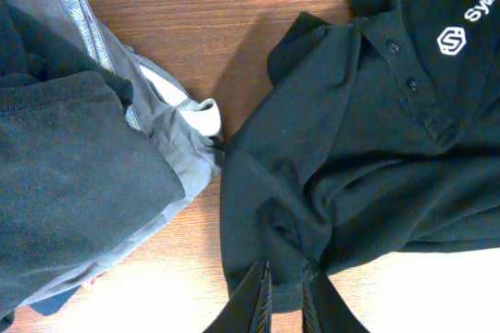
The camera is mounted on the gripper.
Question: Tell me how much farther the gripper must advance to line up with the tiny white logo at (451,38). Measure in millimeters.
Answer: 212

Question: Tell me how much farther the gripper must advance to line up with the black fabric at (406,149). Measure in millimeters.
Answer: 187

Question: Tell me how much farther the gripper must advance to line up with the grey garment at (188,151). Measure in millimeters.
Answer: 166

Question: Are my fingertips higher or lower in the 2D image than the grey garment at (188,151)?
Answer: Lower

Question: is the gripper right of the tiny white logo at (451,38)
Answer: Nope

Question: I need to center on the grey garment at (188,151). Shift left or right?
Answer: left

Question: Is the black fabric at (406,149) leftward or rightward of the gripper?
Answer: right

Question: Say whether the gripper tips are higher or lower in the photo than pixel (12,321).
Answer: Higher

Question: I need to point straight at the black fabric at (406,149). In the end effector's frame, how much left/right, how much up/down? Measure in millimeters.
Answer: 109 right / 36 down

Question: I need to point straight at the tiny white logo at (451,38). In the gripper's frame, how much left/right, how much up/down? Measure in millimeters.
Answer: 141 right / 59 up

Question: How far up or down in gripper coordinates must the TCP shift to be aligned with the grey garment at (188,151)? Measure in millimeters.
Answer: 29 down

